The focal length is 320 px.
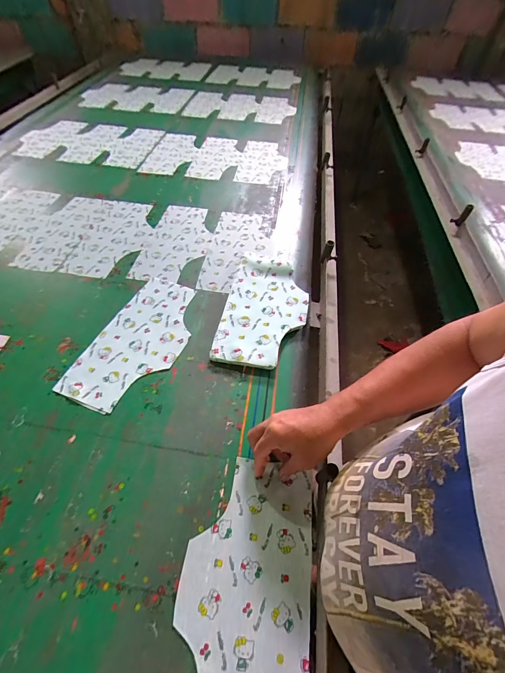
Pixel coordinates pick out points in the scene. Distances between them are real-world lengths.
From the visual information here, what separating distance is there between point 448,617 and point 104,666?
38.1cm

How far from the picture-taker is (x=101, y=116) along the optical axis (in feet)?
4.79

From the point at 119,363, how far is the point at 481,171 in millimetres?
1557

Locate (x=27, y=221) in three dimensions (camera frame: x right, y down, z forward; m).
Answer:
(-0.646, -0.330, 0.919)

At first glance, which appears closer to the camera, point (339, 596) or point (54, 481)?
point (339, 596)

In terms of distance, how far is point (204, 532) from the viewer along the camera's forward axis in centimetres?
44.1

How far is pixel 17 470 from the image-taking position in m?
0.48

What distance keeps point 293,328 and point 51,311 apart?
51.9cm

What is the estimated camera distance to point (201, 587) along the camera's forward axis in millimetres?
400

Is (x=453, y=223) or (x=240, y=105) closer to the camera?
(x=453, y=223)

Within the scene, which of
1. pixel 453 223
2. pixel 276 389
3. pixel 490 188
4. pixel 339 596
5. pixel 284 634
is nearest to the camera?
pixel 339 596

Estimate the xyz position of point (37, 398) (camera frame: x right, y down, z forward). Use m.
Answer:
(-0.380, 0.110, 0.560)

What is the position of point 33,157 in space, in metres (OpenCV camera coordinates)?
(-0.831, -0.679, 1.219)

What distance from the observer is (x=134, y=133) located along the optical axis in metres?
1.39

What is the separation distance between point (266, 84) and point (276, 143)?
923 mm

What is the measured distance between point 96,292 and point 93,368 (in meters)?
0.21

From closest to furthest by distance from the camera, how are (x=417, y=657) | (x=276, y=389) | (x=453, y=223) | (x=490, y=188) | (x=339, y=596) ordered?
(x=417, y=657), (x=339, y=596), (x=276, y=389), (x=453, y=223), (x=490, y=188)

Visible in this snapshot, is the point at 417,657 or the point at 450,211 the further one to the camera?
the point at 450,211

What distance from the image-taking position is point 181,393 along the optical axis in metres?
0.57

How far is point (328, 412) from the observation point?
439mm

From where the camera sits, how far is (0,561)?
0.41 m

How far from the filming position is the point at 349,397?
44.5 centimetres

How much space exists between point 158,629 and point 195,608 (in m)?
0.05
